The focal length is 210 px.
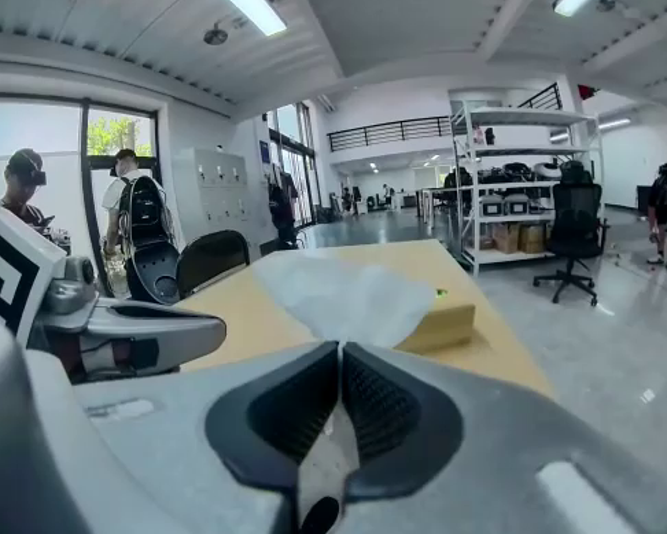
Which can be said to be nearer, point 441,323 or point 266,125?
point 441,323

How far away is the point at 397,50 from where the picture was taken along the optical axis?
62.11 inches

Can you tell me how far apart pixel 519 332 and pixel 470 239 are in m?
1.490

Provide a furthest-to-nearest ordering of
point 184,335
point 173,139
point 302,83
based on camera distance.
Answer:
1. point 302,83
2. point 173,139
3. point 184,335

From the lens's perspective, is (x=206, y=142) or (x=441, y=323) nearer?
(x=441, y=323)

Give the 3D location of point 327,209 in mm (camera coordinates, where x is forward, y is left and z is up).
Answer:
(5113, 163, 1456)

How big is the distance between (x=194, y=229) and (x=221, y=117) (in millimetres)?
1737

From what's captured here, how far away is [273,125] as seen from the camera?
144.22 inches

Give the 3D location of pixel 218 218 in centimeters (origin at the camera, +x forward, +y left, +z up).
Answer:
(204.6, 123.8, 49.1)

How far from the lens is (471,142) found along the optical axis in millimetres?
1594

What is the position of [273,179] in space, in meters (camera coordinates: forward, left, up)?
(2.984, 0.943, 1.345)

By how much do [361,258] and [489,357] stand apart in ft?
2.165

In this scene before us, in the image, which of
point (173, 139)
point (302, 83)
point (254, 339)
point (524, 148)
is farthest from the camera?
point (302, 83)

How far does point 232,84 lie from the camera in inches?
74.77

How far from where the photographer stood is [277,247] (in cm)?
346.0

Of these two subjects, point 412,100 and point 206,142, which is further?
point 412,100

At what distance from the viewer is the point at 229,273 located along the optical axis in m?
0.950

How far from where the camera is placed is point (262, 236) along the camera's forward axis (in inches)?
130.61

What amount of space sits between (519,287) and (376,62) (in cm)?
301.6

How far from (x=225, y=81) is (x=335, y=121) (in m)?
3.130

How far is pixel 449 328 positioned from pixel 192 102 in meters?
3.135

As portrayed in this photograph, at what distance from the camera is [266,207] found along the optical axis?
11.142 ft

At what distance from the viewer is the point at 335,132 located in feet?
14.331
